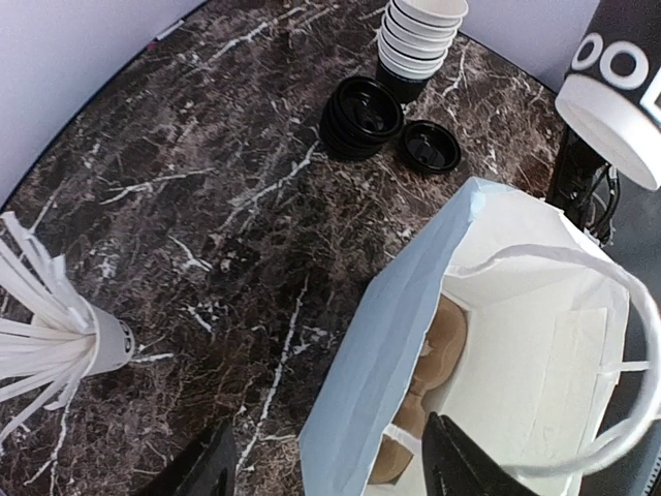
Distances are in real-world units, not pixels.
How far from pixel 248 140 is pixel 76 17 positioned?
352mm

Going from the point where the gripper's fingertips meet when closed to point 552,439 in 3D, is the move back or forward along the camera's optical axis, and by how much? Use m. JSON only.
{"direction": "forward", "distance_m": 0.066}

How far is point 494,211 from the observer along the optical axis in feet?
0.60

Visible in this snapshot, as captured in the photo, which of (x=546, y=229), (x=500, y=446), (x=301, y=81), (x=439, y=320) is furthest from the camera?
(x=301, y=81)

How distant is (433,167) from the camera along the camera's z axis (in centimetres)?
43.7

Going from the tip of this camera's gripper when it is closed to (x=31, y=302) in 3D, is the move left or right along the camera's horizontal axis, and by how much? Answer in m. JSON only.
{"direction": "left", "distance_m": 0.269}

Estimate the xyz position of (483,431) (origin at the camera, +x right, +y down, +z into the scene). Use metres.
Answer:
(0.127, 0.142, 0.233)

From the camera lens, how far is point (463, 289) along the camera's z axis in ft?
1.09

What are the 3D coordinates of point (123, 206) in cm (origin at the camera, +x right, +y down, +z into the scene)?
(-26.5, -5.8, 42.1)

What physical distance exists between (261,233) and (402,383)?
0.32 meters

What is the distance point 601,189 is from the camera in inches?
18.95

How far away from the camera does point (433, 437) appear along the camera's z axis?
0.265 feet

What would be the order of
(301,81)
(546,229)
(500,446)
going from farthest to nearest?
1. (301,81)
2. (500,446)
3. (546,229)

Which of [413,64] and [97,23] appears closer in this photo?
[413,64]

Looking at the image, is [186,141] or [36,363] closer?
[36,363]

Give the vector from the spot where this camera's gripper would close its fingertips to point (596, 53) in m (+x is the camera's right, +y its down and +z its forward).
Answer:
(0.104, -0.130, 0.001)

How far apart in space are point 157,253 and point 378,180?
0.977 ft

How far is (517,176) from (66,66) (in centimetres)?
72.9

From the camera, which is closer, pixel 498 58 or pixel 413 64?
pixel 413 64

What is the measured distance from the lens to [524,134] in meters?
0.51

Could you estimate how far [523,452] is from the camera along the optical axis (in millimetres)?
176

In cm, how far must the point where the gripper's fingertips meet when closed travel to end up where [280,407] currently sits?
30.4

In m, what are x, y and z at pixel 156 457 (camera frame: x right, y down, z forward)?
(-0.194, 0.243, 0.335)

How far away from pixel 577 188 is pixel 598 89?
1.651 feet

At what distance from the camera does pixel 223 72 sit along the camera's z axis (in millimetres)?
497

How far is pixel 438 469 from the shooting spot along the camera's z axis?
6.8 cm

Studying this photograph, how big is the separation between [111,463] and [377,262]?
0.42 metres
